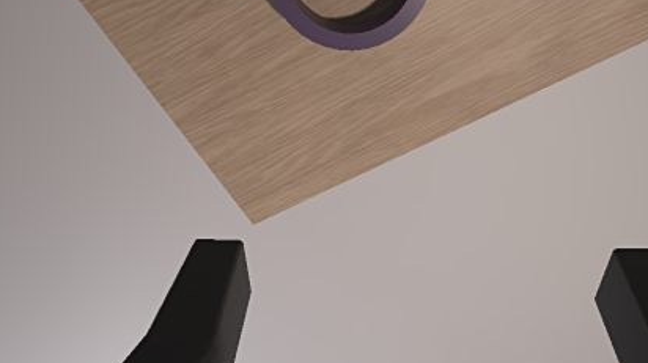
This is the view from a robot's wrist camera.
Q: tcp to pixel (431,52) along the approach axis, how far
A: Approx. 11.1 inches.
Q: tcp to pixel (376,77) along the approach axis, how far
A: Approx. 10.9 inches.
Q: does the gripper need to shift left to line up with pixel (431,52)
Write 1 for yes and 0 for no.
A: 0
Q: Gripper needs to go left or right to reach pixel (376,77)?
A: Easy: left.
